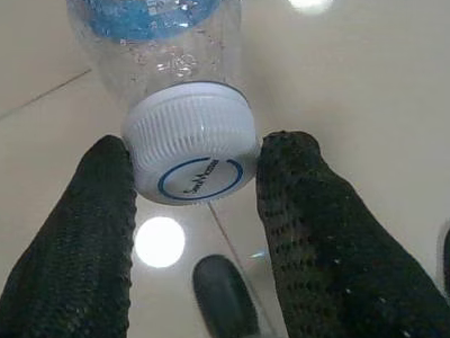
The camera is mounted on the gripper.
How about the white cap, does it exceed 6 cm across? No.
